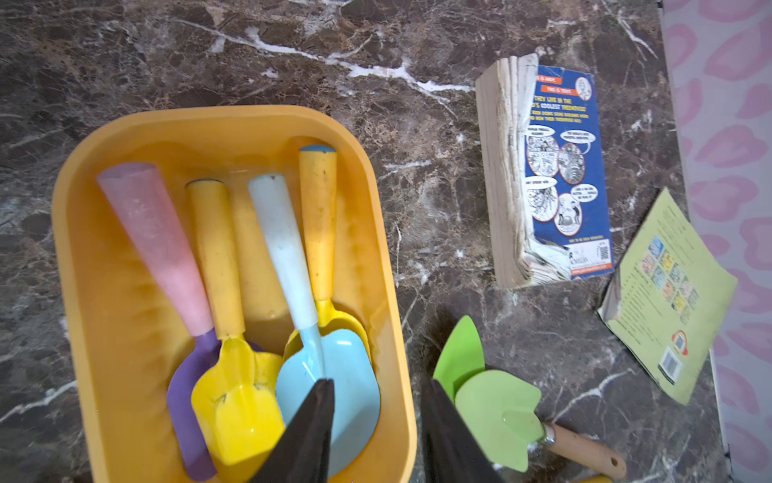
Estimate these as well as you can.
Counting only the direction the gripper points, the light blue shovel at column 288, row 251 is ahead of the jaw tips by nine centimetres.
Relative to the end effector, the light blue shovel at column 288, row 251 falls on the left.
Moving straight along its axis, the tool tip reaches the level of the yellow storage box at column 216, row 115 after ten centimetres.
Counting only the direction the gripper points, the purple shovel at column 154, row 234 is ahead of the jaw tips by seven centimetres.
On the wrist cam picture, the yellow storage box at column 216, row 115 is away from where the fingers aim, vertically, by eight centimetres up.
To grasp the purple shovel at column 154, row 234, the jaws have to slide left.
